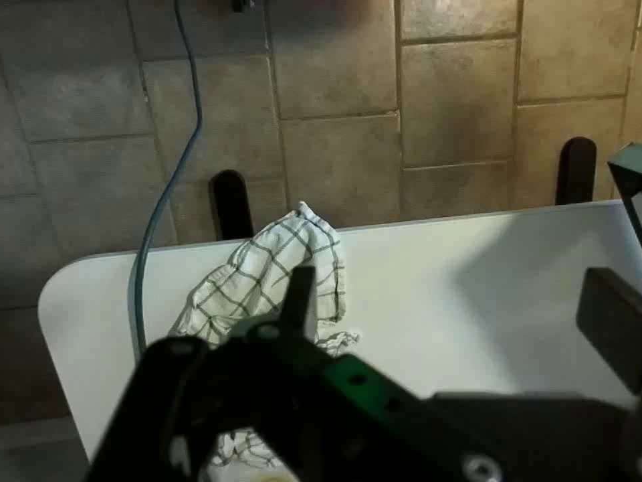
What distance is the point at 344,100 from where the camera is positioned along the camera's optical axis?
4.134 ft

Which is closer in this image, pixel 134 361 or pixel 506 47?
pixel 134 361

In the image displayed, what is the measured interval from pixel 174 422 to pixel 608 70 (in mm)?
1500

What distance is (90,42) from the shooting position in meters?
1.202

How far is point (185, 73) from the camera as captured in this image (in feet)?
4.029

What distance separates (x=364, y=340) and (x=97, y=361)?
332mm

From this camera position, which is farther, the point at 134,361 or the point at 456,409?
the point at 134,361

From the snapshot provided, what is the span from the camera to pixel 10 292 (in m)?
1.416

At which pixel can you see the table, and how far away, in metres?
(401, 287), 0.609 metres

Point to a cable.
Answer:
(186, 153)

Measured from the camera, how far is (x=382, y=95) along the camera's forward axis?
1.260 metres

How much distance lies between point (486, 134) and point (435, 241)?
2.738 ft

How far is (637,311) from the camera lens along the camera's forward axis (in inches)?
4.94

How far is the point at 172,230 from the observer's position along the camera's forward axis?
1367 millimetres

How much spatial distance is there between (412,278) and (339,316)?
10.3 centimetres

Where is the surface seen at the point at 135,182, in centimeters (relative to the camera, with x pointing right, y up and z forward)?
(-48.4, 15.3, 131.9)

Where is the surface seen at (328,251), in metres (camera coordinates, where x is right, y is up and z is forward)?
(0.010, -0.012, 0.585)

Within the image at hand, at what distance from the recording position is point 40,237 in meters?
1.366

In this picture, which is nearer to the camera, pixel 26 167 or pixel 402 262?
pixel 402 262
